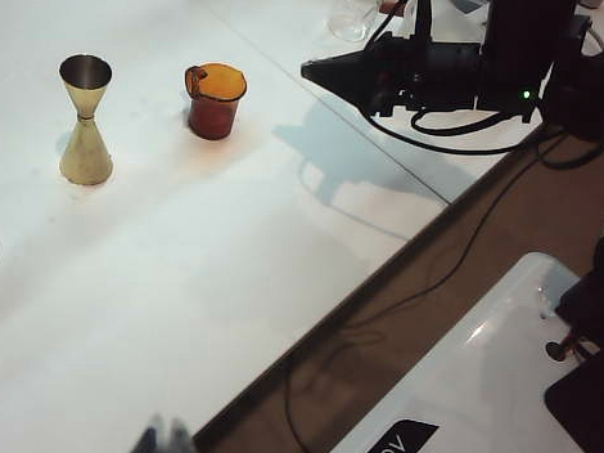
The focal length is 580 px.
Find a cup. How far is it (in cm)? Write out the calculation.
Location: (216, 85)
Opposite edges: (215, 63), (215, 139)
Apparent size = 139 - 63 = 76 px
Real size ≈ 8.1 cm
Depth = focal length × real size / apparent size = 580 × 8.1 / 76 = 61.8 cm
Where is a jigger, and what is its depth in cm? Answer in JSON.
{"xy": [85, 73], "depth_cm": 50.5}
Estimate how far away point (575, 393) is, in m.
0.53
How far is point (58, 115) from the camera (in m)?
0.63
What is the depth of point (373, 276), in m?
0.58
